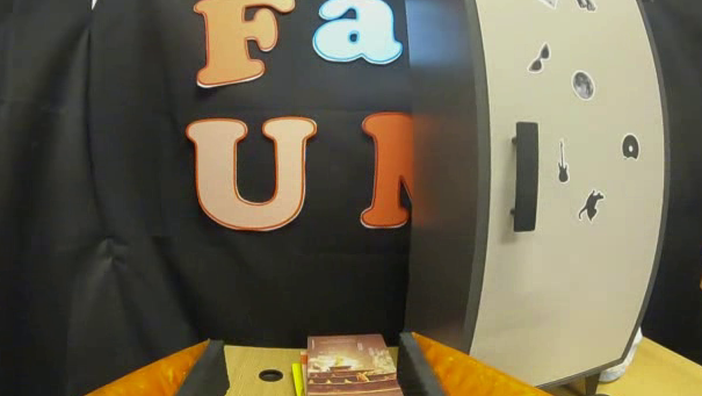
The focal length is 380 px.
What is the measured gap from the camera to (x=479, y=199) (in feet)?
1.52

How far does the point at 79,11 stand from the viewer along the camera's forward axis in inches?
28.60

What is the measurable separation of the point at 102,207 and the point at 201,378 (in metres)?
0.94

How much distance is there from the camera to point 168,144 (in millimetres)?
897

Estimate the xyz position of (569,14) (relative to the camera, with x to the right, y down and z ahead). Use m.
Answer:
(0.343, -0.302, 0.425)

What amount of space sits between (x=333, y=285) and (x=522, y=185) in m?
0.67

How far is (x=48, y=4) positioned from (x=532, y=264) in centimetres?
123.8

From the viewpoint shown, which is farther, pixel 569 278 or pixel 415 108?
pixel 415 108

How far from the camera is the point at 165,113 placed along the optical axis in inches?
34.96

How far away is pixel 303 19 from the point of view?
914 mm

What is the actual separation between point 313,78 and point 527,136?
25.85 inches

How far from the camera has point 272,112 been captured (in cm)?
91.8

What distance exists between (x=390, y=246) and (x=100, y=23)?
3.723 feet

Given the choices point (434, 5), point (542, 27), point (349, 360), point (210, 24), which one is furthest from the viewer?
point (210, 24)

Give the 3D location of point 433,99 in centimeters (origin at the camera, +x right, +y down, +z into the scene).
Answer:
(15.2, -19.9, 63.7)

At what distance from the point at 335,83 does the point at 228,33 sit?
0.35 m

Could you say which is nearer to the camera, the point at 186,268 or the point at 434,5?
the point at 434,5

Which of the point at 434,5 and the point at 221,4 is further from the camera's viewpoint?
the point at 221,4

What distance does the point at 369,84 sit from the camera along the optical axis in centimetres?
93.9

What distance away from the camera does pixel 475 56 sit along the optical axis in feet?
1.44

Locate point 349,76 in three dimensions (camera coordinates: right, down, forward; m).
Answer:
(0.002, -0.365, 0.934)

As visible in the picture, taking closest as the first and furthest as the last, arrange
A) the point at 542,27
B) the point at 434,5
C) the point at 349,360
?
1. the point at 542,27
2. the point at 434,5
3. the point at 349,360

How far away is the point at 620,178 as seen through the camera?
0.46m
